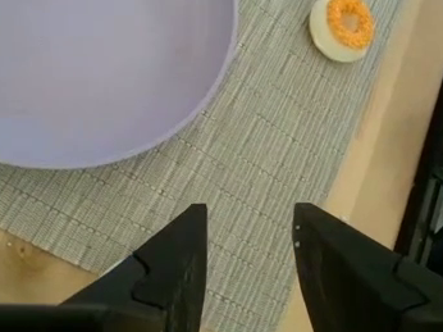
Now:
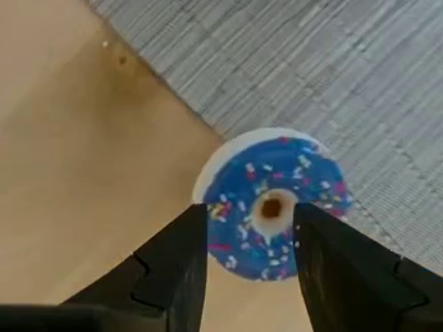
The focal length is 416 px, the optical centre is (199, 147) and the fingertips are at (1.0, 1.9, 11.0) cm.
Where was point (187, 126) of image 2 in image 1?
[73, 275]
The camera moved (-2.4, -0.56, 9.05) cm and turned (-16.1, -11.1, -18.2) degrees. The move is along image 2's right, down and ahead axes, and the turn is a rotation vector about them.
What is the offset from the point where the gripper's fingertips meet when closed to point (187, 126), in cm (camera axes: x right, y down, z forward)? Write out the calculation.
In image 1: (73, 275)
Lens distortion: small
With the camera's turn undone = (73, 275) rotated by (16.1, 11.1, 18.2) degrees = (146, 123)
Parallax in x = 146 − 187 = -41 px
Pixels from centre = 146 − 199 = -53 px
Depth = (focal length × move right − pixels from centre × move ahead) / parallax = (416 × (-2.4) − (-53) × 9.05) / (-41) = (-998.4 − (-479.65)) / (-41) = -518.75 / (-41) = 12.7 cm
Right of the camera = (x − centre x) × depth / focal length = (187 − 199) × 12.7 / 416 = -0.4 cm
Down from the camera = (y − centre y) × depth / focal length = (126 − 147) × 12.7 / 416 = -0.6 cm
Offset = (right, down, depth) − fingertips = (-0.4, -0.6, 12.7) − (1.0, 1.9, 11.0) = (-1.4, -2.5, 1.7) cm
Would the fingertips close on that exact spot? no
